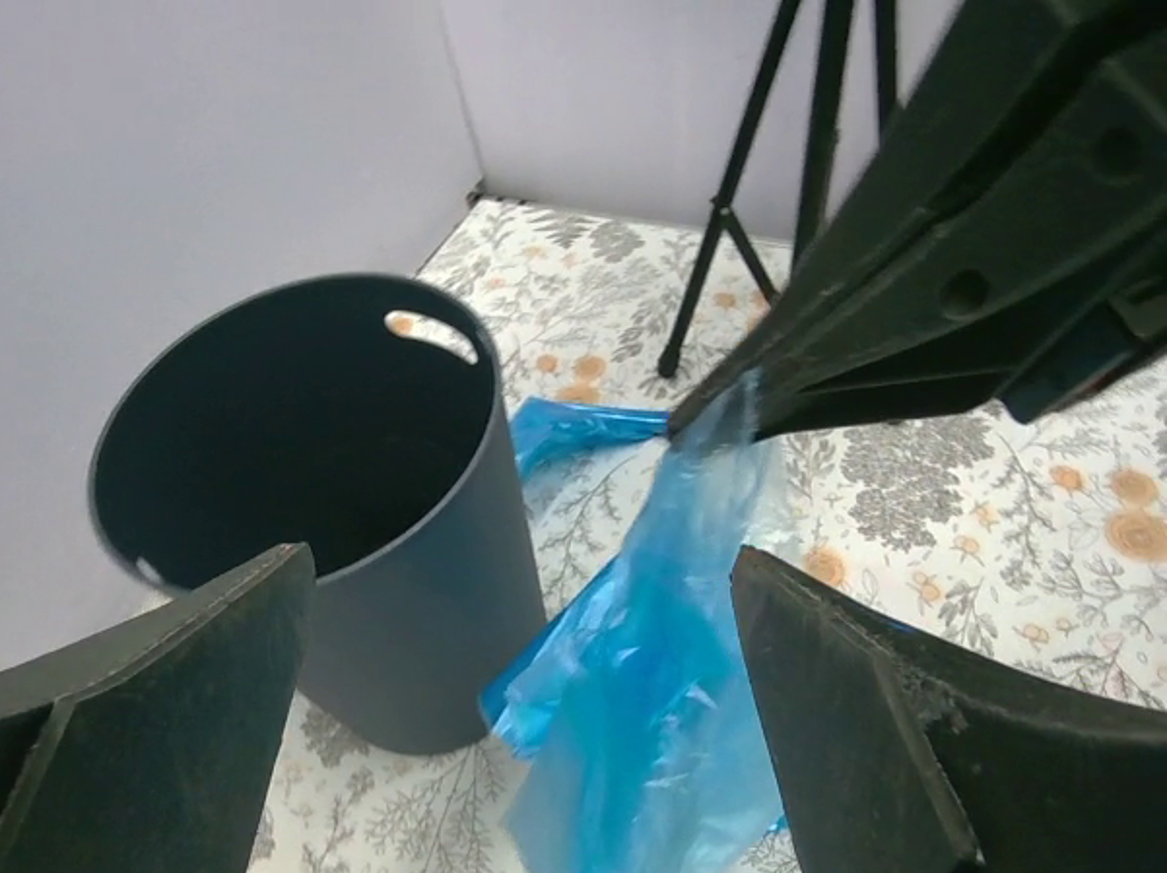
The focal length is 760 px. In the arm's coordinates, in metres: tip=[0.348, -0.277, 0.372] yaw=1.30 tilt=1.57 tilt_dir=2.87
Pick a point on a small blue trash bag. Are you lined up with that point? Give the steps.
Small blue trash bag: pixel (647, 790)
Going straight down, the gripper lands at: (569, 704)
Gap right in the image ≈ 0.019 m
Gap up in the image ≈ -0.019 m
Image right, in the arm's axes = (cos(yaw), sin(yaw)) = (cos(1.30), sin(1.30)) = (0.267, 0.964)
Image up, in the arm's axes = (-sin(yaw), cos(yaw)) = (-0.964, 0.267)
Move = gap right × image right + gap up × image up = 0.019 × (0.267, 0.964) + (-0.019) × (-0.964, 0.267) = (0.023, 0.013) m
New position = tip + move = (0.348, -0.277) + (0.023, 0.013) = (0.371, -0.264) m
Length of the move = √(0.023² + 0.013²) = 0.026 m
Lined up (within 0.02 m)? 0.026 ≥ 0.02, so no
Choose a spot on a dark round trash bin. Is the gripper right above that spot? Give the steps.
Dark round trash bin: pixel (294, 421)
Going straight down, the gripper lands at: (569, 704)
Gap right in the image ≈ -0.172 m
Gap up in the image ≈ 0.229 m
Image right, in the arm's axes = (cos(yaw), sin(yaw)) = (cos(1.30), sin(1.30)) = (0.267, 0.964)
Image up, in the arm's axes = (-sin(yaw), cos(yaw)) = (-0.964, 0.267)
Move = gap right × image right + gap up × image up = -0.172 × (0.267, 0.964) + 0.229 × (-0.964, 0.267) = (-0.267, -0.105) m
New position = tip + move = (0.348, -0.277) + (-0.267, -0.105) = (0.081, -0.382) m
Length of the move = √((-0.267)² + (-0.105)²) = 0.287 m
Lined up (within 0.02 m)? 0.287 ≥ 0.02, so no
